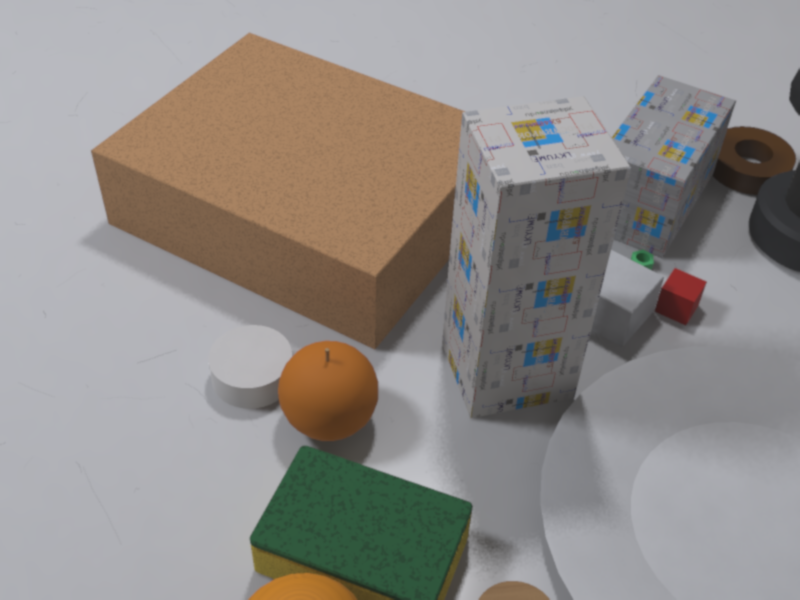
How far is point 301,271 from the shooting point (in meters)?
0.690

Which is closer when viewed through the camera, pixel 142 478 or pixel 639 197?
pixel 142 478

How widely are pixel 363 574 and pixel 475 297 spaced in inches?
6.85

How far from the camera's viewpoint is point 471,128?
55.5 centimetres

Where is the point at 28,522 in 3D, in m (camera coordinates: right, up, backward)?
(-0.223, -0.133, -0.601)

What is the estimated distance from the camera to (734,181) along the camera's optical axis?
0.831 metres

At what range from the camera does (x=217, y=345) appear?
67.3 centimetres

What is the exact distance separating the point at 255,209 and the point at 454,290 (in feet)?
0.500

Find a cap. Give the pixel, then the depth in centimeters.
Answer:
(248, 365), 66.2 centimeters

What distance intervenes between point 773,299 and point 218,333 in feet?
1.346

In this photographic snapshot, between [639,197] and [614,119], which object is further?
[614,119]

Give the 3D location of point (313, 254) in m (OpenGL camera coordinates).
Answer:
(-0.058, 0.030, -0.670)

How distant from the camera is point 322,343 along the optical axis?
633 mm

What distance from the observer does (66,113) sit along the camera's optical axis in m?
0.884

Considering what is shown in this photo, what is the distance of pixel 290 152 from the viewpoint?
2.417ft

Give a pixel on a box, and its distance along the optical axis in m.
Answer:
(293, 183), 0.712 m

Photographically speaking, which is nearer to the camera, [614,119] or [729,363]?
[729,363]

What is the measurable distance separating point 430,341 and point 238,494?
17.7 cm

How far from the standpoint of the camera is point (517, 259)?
564mm
